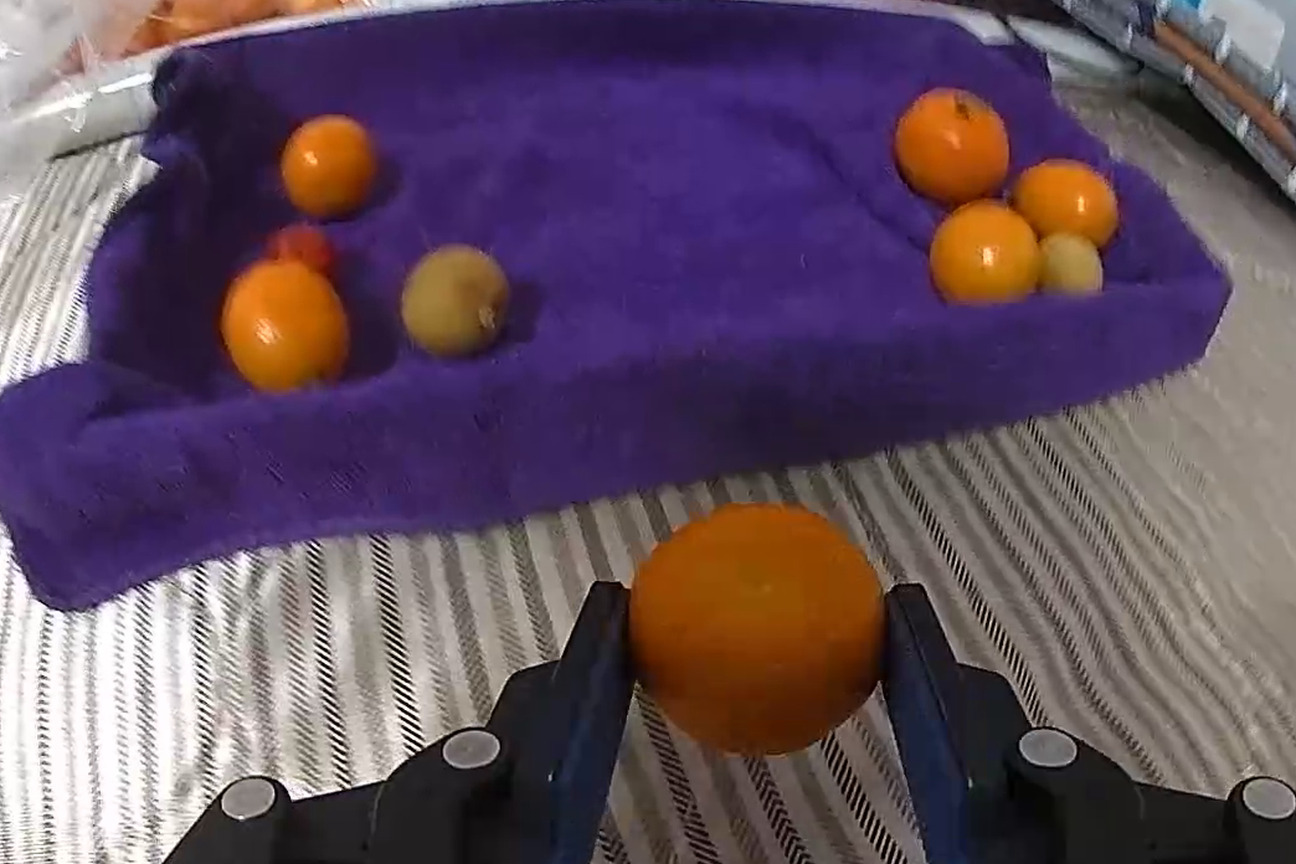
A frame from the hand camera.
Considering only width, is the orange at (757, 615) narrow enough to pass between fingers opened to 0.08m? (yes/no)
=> Yes.
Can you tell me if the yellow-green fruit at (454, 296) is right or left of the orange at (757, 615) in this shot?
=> Left.
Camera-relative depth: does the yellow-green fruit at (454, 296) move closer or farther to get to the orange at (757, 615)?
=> Closer.
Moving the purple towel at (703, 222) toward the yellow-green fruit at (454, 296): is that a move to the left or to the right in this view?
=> Left.
